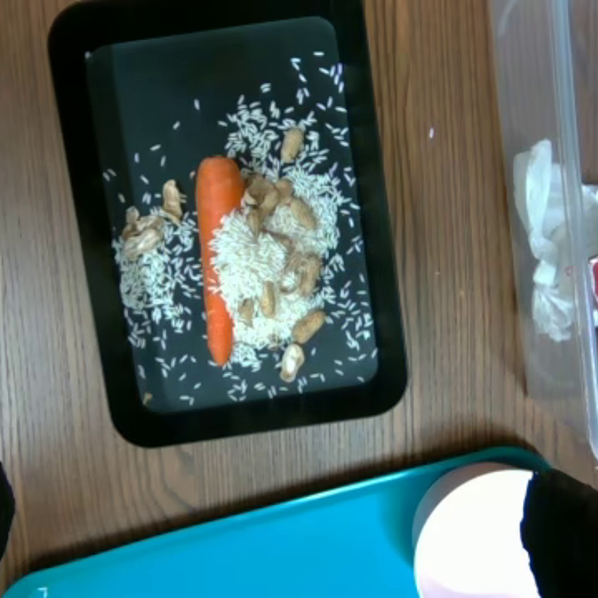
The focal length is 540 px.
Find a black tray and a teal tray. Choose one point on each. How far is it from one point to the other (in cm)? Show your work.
Black tray: at (118, 117), depth ≈ 35.2 cm
Teal tray: at (321, 545), depth ≈ 38.1 cm
Offset across the image ≈ 32.3 cm
Depth offset = 38.1 - 35.2 = 2.9 cm
Straight-line distance = sqrt(offset across the image^2 + depth offset^2) = sqrt(32.3^2 + 2.9^2) = 32.4 cm
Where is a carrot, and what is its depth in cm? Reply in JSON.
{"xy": [221, 188], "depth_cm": 33.0}
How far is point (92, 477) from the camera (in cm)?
37.6
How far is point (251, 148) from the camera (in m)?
0.352
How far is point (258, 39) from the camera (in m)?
0.348
